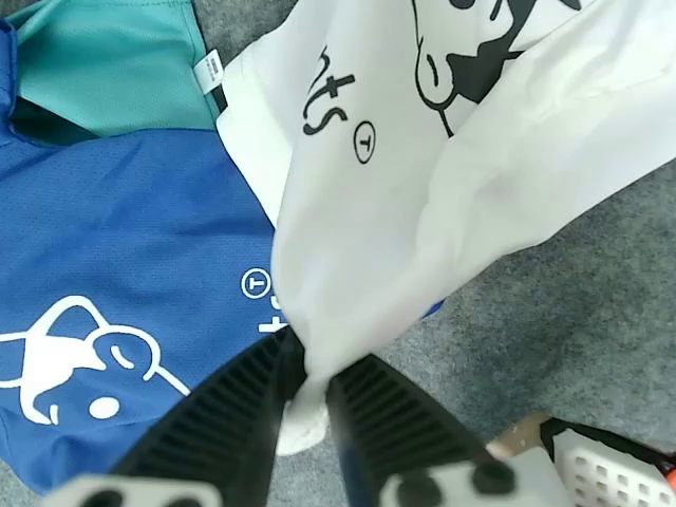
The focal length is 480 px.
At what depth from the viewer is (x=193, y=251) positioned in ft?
0.629

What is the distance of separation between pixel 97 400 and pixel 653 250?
248 mm

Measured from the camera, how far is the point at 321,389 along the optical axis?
0.120 metres

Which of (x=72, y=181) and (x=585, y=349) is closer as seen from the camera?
(x=72, y=181)

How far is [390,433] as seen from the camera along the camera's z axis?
0.091m

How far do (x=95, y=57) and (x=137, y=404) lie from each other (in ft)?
0.472

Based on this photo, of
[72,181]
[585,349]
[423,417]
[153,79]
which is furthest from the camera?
[585,349]

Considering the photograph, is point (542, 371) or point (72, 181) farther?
point (542, 371)

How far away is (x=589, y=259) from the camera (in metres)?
0.220

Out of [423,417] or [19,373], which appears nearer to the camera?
[423,417]

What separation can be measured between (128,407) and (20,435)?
0.243ft

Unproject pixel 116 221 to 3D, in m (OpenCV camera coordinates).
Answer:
(-0.086, -0.013, 0.188)

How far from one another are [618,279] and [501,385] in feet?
0.243

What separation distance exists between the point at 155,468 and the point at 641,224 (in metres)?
0.219

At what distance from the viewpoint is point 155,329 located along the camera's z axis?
19.0 centimetres

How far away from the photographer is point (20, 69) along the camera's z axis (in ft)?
0.598

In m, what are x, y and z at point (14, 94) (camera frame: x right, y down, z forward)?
(-0.121, -0.060, 0.180)

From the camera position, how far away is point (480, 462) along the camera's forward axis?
79mm

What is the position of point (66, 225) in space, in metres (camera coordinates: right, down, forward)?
(-0.101, -0.011, 0.180)

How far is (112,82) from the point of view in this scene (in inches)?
7.72

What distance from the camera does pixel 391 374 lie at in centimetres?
10.9

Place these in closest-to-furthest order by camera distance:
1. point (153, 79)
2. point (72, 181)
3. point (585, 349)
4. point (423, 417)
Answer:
point (423, 417), point (72, 181), point (153, 79), point (585, 349)

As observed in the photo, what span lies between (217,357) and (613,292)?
181mm
